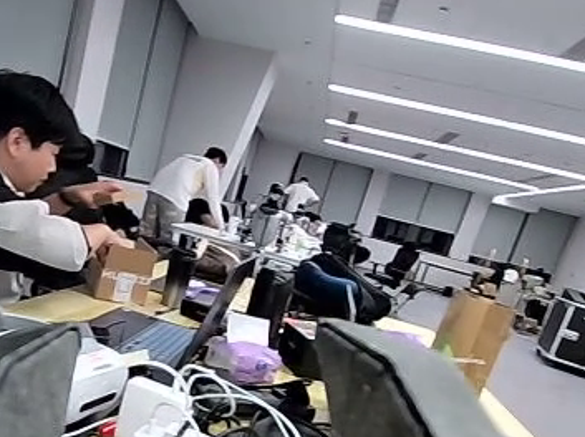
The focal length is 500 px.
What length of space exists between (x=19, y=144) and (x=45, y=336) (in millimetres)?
1020

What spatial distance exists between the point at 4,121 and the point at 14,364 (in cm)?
104.3

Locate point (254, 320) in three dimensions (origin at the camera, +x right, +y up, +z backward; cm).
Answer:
(-7.6, -21.0, -102.8)

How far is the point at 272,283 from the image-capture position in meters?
1.078

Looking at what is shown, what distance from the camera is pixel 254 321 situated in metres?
1.027

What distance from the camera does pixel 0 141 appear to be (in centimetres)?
94.6

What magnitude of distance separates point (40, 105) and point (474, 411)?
3.502ft

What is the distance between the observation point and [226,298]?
913mm

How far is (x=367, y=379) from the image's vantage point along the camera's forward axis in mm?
77

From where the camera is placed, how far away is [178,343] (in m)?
1.020

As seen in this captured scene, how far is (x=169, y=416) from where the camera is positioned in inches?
19.96

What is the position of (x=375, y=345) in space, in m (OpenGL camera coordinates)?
(0.013, -0.020, -0.080)

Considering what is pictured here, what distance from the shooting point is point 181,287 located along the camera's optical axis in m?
1.323

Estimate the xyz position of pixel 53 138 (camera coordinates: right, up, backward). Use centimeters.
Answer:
(-48.0, 16.6, -98.9)

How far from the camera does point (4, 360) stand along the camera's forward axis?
66 mm
